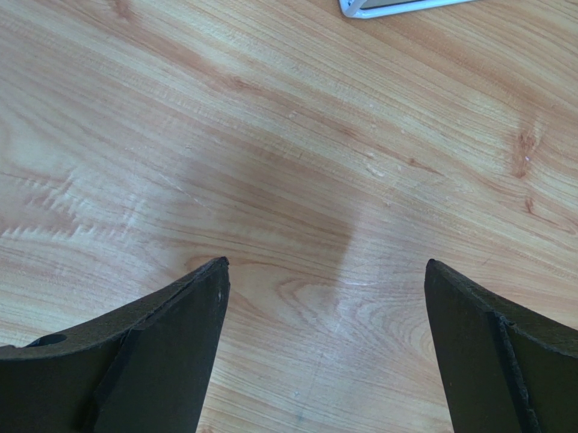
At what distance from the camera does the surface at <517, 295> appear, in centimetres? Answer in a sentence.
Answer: The range from the camera to the surface at <517, 295> is 21.1 cm.
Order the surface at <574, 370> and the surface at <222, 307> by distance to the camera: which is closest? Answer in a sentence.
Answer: When the surface at <574, 370> and the surface at <222, 307> are compared by distance to the camera, the closer is the surface at <574, 370>.
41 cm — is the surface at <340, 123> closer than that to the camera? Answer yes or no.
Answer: yes
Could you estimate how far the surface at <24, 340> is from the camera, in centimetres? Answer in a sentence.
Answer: The camera is separated from the surface at <24, 340> by 17.7 cm.
